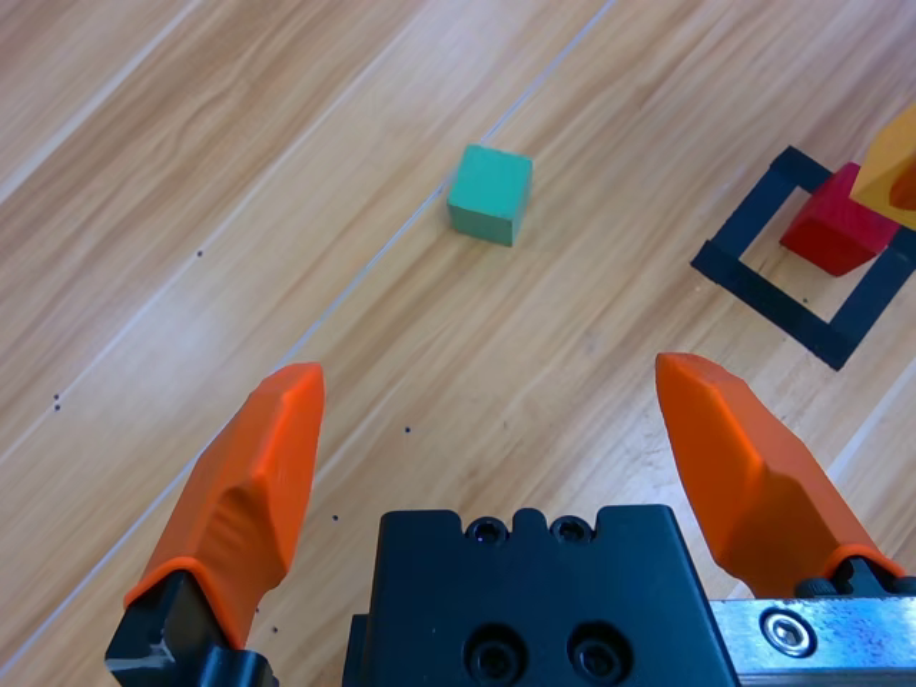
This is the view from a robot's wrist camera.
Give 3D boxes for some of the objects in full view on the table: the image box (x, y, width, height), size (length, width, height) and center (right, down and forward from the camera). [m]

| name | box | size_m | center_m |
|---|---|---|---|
| green cube | [447, 145, 85, 101] | [0.045, 0.043, 0.041] | [0.022, -0.086, 0.343] |

